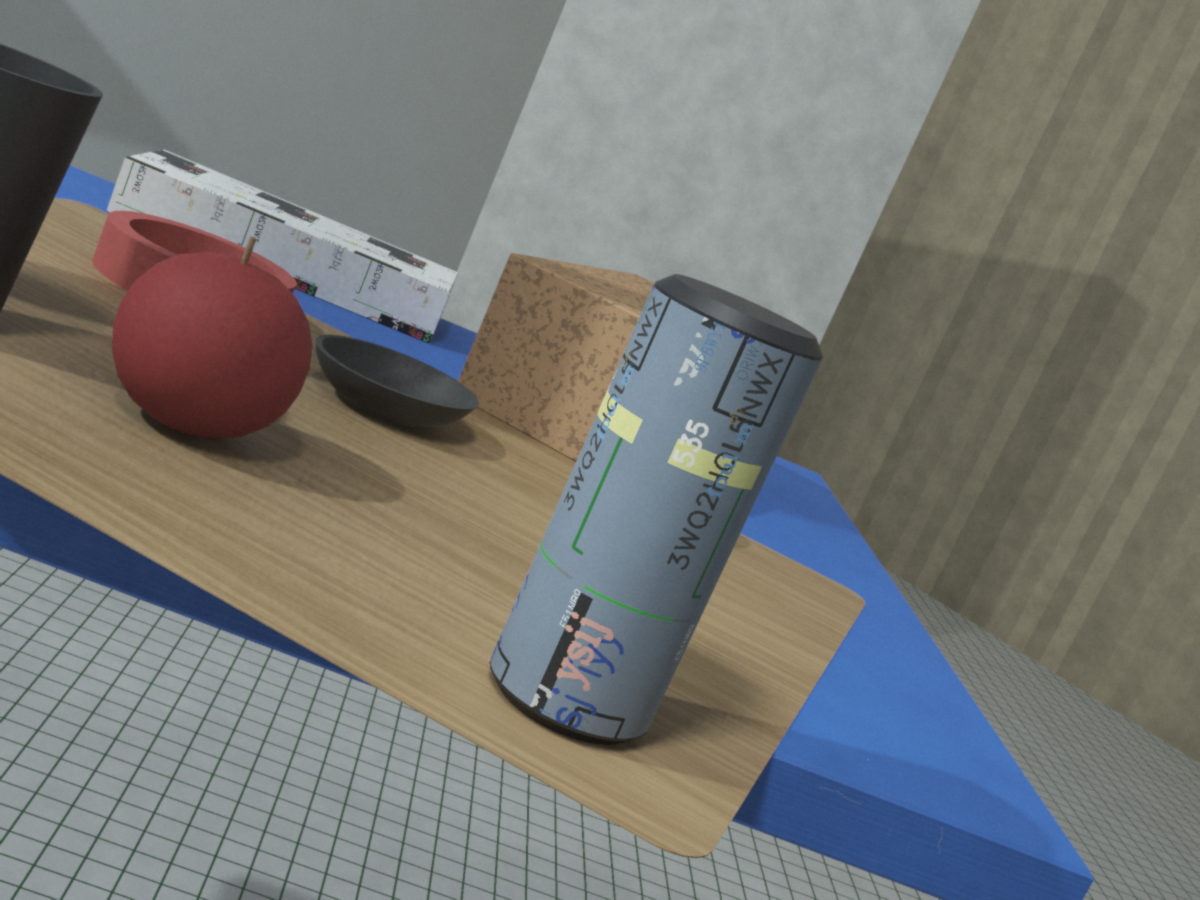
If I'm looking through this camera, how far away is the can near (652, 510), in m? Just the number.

0.406

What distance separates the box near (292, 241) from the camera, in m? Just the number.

0.848

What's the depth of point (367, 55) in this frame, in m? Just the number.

3.688

